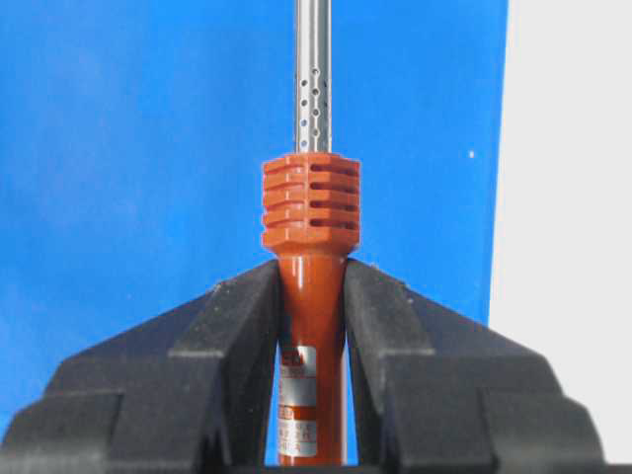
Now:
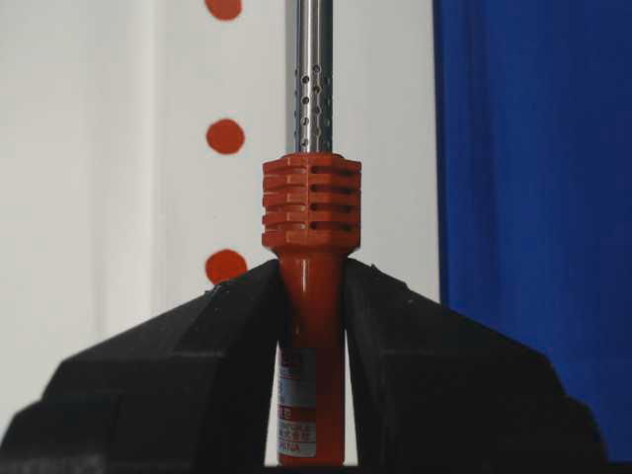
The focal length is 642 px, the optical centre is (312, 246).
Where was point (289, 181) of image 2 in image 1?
moved
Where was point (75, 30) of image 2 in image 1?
[627, 58]
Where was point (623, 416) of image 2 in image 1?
out of view
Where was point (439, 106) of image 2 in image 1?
out of view
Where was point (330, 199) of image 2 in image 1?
moved
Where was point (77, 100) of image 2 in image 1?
[622, 127]
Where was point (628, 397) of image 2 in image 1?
out of view
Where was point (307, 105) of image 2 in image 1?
moved
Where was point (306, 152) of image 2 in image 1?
moved
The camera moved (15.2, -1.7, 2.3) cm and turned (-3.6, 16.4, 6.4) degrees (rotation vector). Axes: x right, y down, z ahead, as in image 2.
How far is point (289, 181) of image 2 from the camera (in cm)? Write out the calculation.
Same point in image 1: it moved, so can't triangulate
Depth by eye ≈ 14.9 cm
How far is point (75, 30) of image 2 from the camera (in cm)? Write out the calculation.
Same point in image 1: (627, 58)
Lens distortion: small
With the camera's turn undone = (627, 58) rotated by (3.6, -16.4, -6.4) degrees = (404, 9)
Disparity in x = 404 - 75 = 329 px
Pixels from centre = 404 - 312 = 92 px
Depth = (focal length · move right - pixels from centre · move ahead) / disparity = (642 · 15.2 - 92 · 2.3) / 329 = (9758.4 - 211.6) / 329 = 9546.8 / 329 = 29.0 cm
